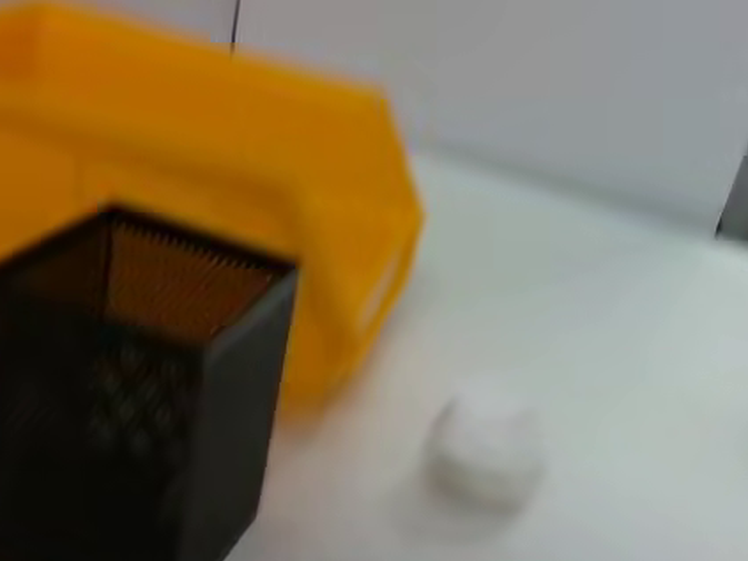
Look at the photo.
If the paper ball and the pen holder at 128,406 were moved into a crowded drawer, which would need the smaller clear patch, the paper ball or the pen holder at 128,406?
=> The paper ball
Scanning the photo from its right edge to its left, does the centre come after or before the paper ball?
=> After
